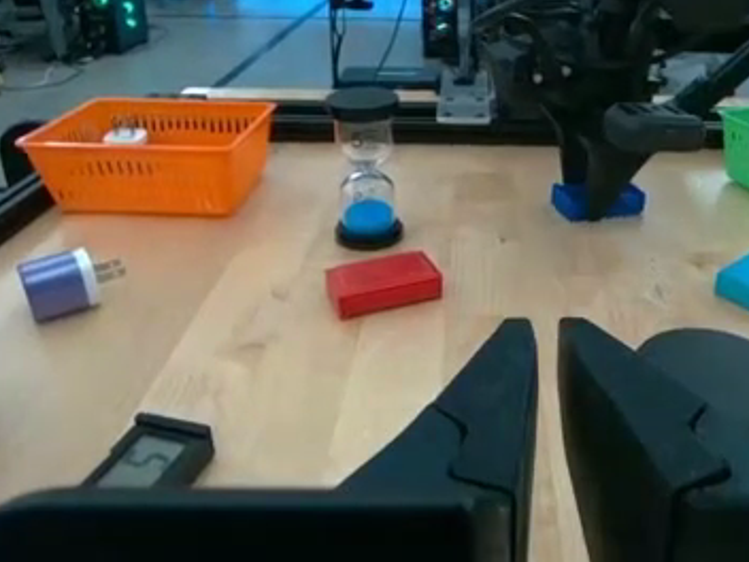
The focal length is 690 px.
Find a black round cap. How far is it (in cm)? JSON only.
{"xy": [358, 105], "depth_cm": 42.0}
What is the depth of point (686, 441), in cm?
6.6
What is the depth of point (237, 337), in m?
0.368
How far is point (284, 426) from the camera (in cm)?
30.8
